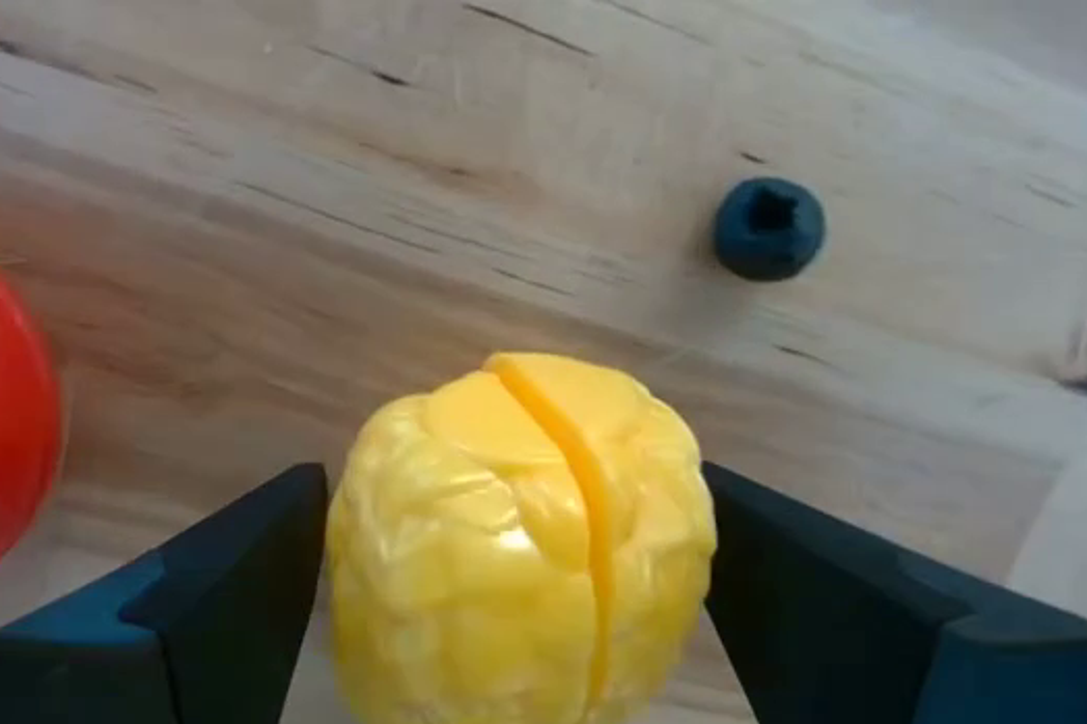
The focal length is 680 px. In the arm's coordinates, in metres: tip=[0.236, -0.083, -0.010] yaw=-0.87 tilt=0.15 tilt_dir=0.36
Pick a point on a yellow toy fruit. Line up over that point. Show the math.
Yellow toy fruit: pixel (521, 538)
Where the gripper would land: (511, 490)
Gap right in the picture ~ -0.003 m
Gap up in the picture ~ 0.007 m, ignoring height (the point only appears below the landing spot because of the viewpoint)
Picture right, in the arm's axes = (cos(yaw), sin(yaw)) = (cos(-0.87), sin(-0.87)) = (0.645, -0.764)
Picture up, in the arm's axes = (-sin(yaw), cos(yaw)) = (0.764, 0.645)
Move = gap right * picture right + gap up * picture up = -0.003 * (0.645, -0.764) + 0.007 * (0.764, 0.645) = (0.003, 0.007) m
Goal = tip + move = (0.236, -0.083) + (0.003, 0.007) = (0.239, -0.076) m
Length of the move = sqrt(0.003**2 + 0.007**2) = 0.008 m
Lined up before the move (within 0.02 m)? 0.008 < 0.02, so yes
